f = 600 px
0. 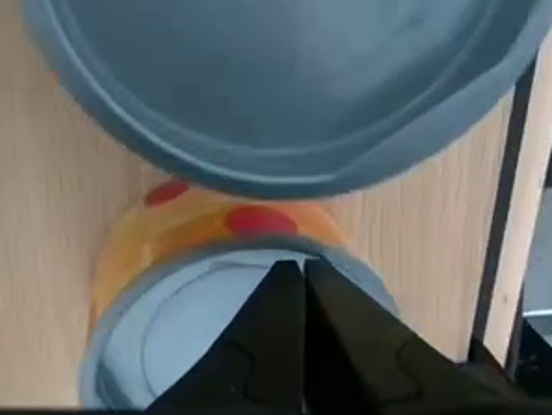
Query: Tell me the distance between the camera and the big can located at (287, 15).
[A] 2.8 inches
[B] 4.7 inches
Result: [A] 2.8 inches
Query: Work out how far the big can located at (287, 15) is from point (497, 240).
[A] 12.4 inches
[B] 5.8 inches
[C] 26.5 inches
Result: [B] 5.8 inches
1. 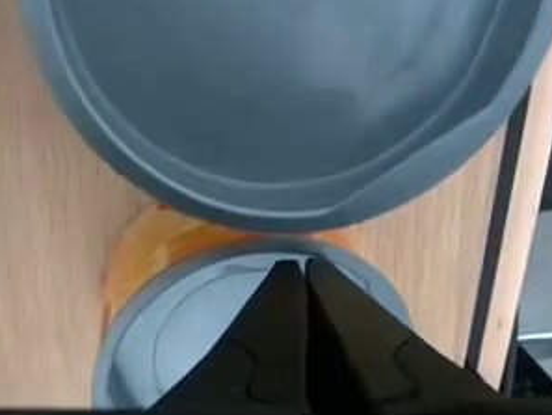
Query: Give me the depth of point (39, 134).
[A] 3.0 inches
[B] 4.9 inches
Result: [B] 4.9 inches
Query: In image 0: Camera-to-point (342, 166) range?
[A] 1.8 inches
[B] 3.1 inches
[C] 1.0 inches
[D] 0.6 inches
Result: [B] 3.1 inches
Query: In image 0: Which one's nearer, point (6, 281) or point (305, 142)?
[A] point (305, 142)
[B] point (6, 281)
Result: [A] point (305, 142)
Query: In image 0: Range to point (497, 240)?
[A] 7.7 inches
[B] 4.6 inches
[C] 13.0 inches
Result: [A] 7.7 inches
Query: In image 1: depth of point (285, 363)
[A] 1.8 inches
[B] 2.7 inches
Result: [B] 2.7 inches
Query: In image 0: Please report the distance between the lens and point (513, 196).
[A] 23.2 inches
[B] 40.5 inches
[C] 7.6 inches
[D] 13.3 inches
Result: [C] 7.6 inches
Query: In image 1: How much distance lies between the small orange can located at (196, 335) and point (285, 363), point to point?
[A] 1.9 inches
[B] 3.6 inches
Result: [A] 1.9 inches
